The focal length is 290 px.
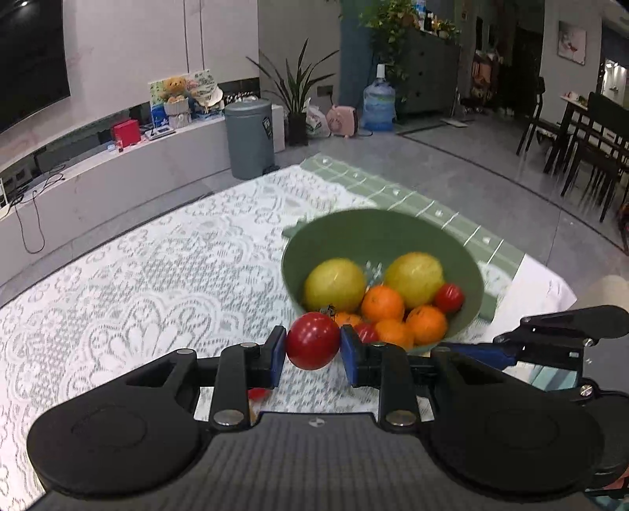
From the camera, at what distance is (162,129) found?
134.0 centimetres

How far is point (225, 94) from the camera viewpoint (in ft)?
5.202

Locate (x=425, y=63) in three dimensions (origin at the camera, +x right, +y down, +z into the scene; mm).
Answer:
(1067, -1946, 2225)

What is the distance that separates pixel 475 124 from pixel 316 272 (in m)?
3.668

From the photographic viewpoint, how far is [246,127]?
4.361ft

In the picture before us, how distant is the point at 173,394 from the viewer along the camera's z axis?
0.065 m

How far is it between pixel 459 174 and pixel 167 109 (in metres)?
1.798

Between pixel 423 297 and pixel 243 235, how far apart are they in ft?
0.910

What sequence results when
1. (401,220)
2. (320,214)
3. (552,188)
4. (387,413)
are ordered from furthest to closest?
(552,188), (320,214), (401,220), (387,413)

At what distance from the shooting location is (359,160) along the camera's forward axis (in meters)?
1.730

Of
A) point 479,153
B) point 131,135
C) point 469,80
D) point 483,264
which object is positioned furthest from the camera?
point 469,80

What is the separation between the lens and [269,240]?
42.8 centimetres

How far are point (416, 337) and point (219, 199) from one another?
422mm

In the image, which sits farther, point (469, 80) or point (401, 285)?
point (469, 80)

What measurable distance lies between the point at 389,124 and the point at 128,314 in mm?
2425

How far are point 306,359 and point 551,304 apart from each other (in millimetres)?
390

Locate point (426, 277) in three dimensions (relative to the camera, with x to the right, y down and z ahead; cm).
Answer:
(11.5, 1.5, 28.9)

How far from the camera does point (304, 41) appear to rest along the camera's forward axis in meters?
1.671

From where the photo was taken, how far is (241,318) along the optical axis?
320 millimetres

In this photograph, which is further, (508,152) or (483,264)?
(508,152)

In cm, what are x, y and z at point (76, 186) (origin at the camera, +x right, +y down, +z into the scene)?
(-115.5, -37.1, 102.5)

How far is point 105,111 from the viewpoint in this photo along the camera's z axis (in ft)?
3.688

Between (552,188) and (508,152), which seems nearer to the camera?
(552,188)
